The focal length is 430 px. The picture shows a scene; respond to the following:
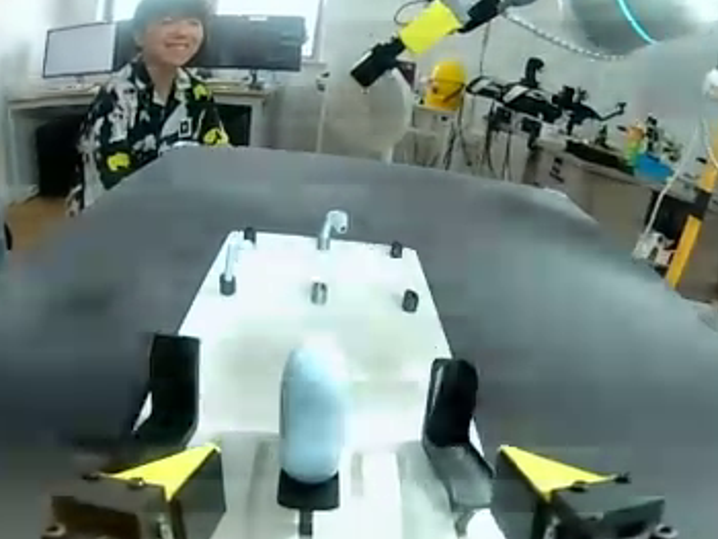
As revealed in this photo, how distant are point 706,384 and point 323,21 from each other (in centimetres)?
269.1

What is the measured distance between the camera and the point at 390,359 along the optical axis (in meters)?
0.23

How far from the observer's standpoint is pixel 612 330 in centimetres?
30.8

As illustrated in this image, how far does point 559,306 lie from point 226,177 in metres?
0.41

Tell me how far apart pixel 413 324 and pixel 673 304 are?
0.33 metres

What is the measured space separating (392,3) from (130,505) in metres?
2.80

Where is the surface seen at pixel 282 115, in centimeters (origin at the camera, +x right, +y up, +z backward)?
(-46.2, 93.6, -247.9)

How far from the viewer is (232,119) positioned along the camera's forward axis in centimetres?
195.7

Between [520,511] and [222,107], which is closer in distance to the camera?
[520,511]

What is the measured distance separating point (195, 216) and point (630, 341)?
406 mm

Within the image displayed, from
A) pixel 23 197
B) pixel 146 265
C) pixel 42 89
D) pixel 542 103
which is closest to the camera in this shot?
pixel 146 265

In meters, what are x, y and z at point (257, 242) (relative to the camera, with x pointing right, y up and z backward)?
(-0.082, 0.022, -0.343)

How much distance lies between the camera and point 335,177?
57.7cm

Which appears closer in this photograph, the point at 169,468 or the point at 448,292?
the point at 169,468

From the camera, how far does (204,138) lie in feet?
3.60

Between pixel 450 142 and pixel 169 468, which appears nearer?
pixel 169 468

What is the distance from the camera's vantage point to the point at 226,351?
0.22 meters

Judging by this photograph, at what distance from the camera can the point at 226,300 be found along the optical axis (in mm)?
262

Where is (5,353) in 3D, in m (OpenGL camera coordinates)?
(-0.209, -0.046, -0.188)

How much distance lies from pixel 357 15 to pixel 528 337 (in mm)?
2602

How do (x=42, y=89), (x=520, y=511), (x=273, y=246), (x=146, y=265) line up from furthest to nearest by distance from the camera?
(x=42, y=89), (x=273, y=246), (x=146, y=265), (x=520, y=511)

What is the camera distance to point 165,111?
0.98 m

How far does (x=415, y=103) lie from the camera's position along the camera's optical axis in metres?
2.17
